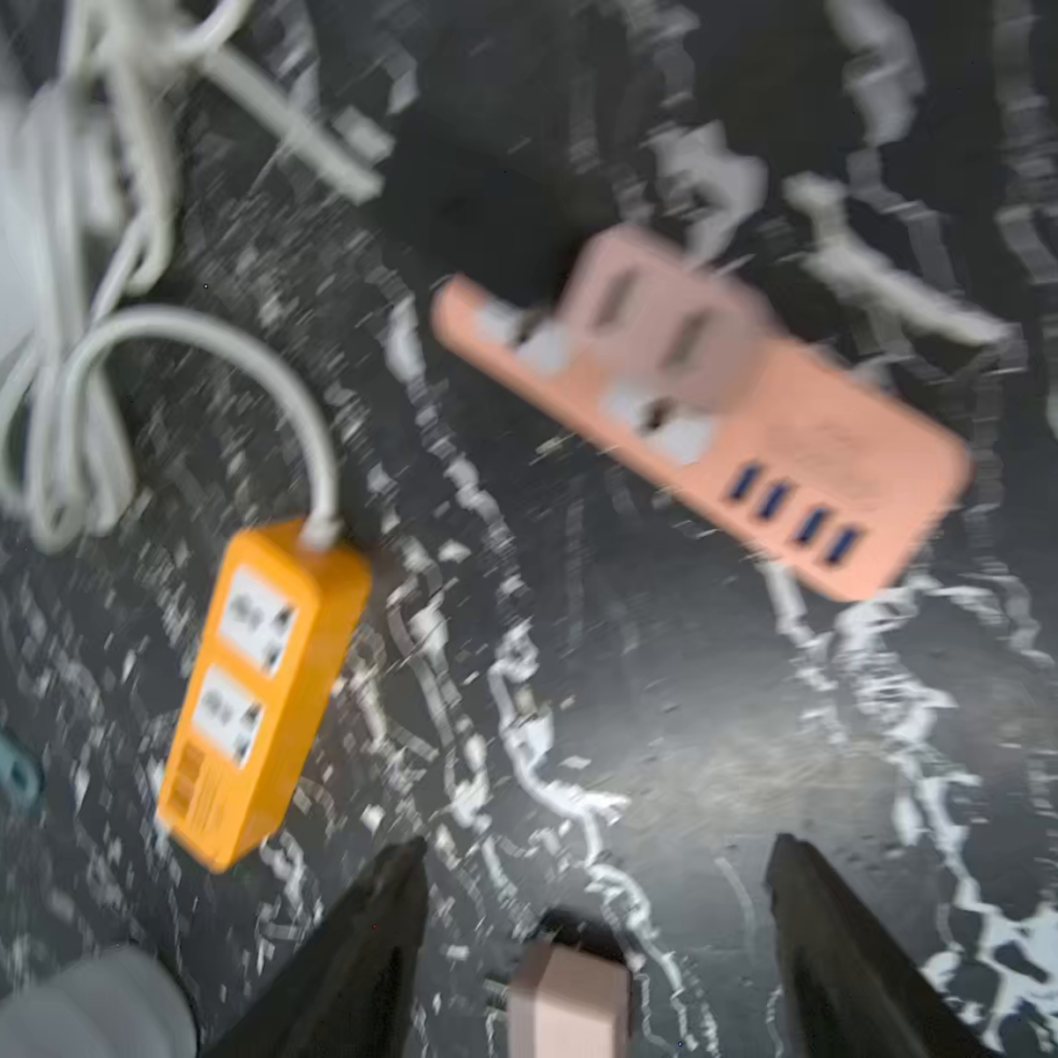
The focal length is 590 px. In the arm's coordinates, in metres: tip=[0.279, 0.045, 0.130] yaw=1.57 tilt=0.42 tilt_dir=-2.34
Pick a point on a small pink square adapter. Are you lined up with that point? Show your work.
Small pink square adapter: at (566, 1004)
Going straight down, the gripper lands at: (712, 626)
Offset right in the image ≈ -0.047 m
Offset up in the image ≈ -0.141 m
Image right, in the arm's axes = (cos(yaw), sin(yaw)) = (cos(1.57), sin(1.57)) = (0.001, 1.000)
Image up, in the arm's axes = (-sin(yaw), cos(yaw)) = (-1.000, 0.001)
Move = offset right * image right + offset up * image up = -0.047 * (0.001, 1.000) + (-0.141) * (-1.000, 0.001) = (0.141, -0.047) m
New position = tip + move = (0.279, 0.045) + (0.141, -0.047) = (0.420, -0.002) m
Distance to move = sqrt(0.141^2 + (-0.047)^2) = 0.149 m
Lined up (within 0.02 m)? 0.149 >= 0.02, so no
